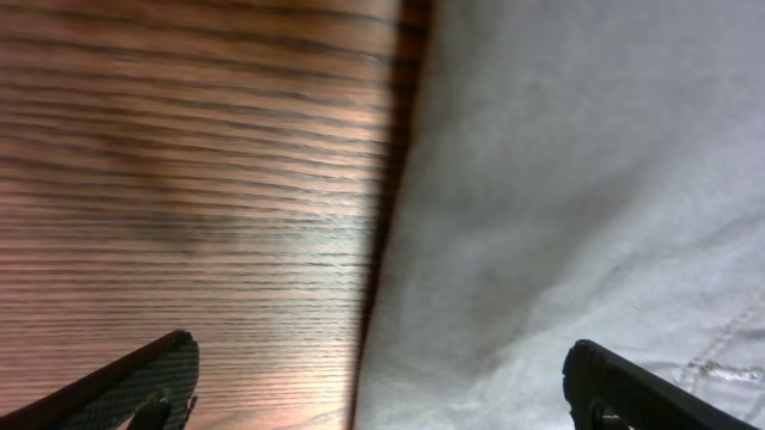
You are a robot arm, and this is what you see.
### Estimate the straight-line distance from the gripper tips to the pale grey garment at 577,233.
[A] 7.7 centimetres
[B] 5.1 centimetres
[A] 7.7 centimetres

